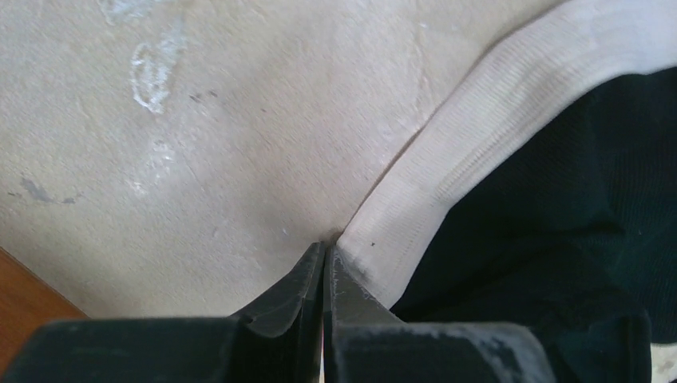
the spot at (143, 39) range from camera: 0.110 metres
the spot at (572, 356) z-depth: 0.123 metres
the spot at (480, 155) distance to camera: 0.141 metres
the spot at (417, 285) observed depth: 0.162 metres
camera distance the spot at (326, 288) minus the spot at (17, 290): -0.033 metres
